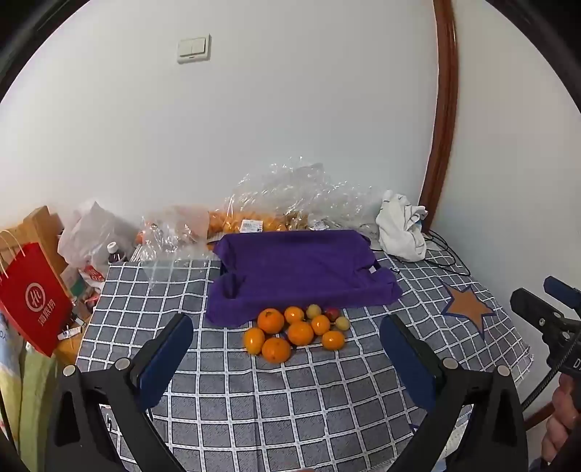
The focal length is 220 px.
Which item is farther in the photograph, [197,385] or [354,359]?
[354,359]

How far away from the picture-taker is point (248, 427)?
0.705 feet

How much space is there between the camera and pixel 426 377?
2.40 inches

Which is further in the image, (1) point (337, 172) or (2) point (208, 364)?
(1) point (337, 172)

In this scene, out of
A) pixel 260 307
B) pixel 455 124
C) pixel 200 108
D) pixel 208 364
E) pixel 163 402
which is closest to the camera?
pixel 163 402

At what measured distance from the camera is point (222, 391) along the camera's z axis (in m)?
0.252

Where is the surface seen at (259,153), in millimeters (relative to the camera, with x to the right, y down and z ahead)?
(-77, -276, 574)

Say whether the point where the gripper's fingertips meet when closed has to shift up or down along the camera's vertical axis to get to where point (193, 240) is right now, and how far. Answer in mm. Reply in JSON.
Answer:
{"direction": "up", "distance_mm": 61}

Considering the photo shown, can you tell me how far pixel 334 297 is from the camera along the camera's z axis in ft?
1.254

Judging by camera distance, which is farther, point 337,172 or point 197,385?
point 337,172

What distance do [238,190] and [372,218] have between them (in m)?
0.404

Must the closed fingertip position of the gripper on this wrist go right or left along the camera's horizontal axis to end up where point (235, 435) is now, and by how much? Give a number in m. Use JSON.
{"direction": "left", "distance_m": 0.065}

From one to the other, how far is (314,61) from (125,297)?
2.432ft

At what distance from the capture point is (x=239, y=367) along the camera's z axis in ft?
0.951

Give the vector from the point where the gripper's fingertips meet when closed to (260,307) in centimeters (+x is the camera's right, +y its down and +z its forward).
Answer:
(-4.3, 5.7, 22.9)

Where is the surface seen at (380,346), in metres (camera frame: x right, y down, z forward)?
(0.156, 0.157, 0.326)

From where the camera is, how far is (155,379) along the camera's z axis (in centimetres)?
6.4

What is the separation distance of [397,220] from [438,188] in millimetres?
337

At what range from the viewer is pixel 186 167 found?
1.819 ft

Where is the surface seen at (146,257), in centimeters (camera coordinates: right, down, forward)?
(-31.1, 1.3, 42.1)

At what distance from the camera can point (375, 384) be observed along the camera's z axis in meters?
0.269

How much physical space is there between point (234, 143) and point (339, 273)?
436mm

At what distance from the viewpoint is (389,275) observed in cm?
42.1

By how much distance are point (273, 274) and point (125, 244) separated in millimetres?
473

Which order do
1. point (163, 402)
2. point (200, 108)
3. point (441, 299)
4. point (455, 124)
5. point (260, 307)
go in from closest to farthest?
point (163, 402)
point (260, 307)
point (441, 299)
point (200, 108)
point (455, 124)

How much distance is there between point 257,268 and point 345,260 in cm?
20.3

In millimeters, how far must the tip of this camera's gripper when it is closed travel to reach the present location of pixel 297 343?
216
